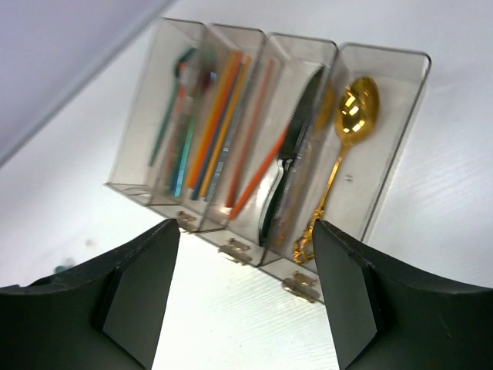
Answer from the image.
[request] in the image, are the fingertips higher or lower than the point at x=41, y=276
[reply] Higher.
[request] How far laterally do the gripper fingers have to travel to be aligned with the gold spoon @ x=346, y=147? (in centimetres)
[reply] Right 10.7 centimetres.
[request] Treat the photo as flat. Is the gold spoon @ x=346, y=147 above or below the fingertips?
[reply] Above.
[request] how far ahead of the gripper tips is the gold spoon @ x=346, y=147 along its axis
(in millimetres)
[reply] 157 millimetres.
